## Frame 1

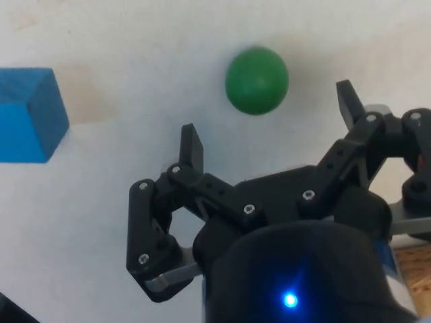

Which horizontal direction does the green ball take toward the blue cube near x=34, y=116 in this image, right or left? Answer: Left.
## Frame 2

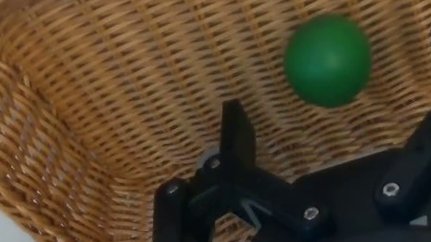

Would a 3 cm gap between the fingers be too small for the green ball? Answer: Yes.
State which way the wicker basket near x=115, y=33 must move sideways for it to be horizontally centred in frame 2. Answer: Right.
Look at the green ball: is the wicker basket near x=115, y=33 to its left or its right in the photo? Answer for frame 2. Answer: Left.
